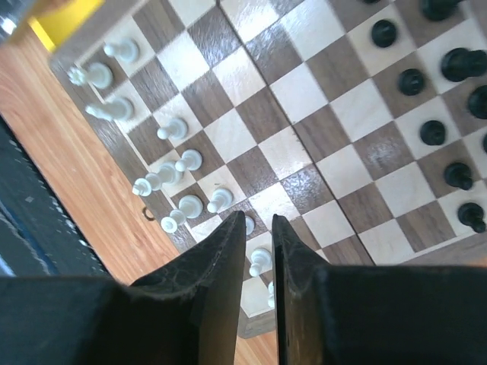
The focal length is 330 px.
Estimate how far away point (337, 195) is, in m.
0.23
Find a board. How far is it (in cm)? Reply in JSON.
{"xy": [268, 70], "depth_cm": 21.6}
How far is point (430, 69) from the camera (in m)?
0.19
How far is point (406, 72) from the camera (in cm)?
19.3
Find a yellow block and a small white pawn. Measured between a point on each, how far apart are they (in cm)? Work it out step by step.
Yellow block: pixel (55, 26), depth ≈ 25.0 cm
Small white pawn: pixel (221, 201), depth ≈ 24.9 cm
Offset in the image plane ≈ 18.7 cm
Depth offset = 25.0 − 24.9 = 0.1 cm
Total distance = √(offset in the image plane² + depth offset²) = √(18.7² + 0.1²) = 18.7 cm
